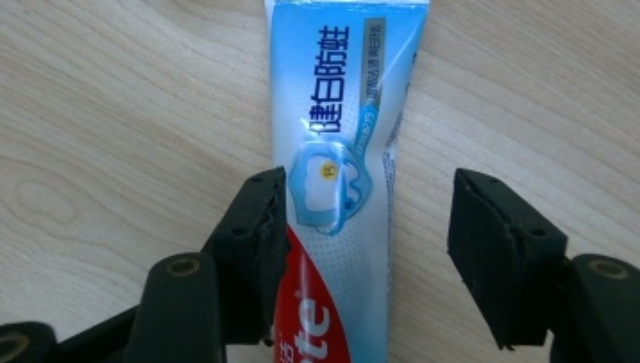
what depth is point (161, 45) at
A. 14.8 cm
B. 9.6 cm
A.
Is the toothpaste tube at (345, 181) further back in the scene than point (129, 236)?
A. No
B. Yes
A.
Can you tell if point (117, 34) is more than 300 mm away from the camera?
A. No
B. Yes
A.
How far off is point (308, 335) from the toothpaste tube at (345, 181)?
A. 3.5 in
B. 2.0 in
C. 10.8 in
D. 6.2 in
B.
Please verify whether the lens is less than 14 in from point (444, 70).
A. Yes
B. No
A.
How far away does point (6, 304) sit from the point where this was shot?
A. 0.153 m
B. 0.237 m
A.
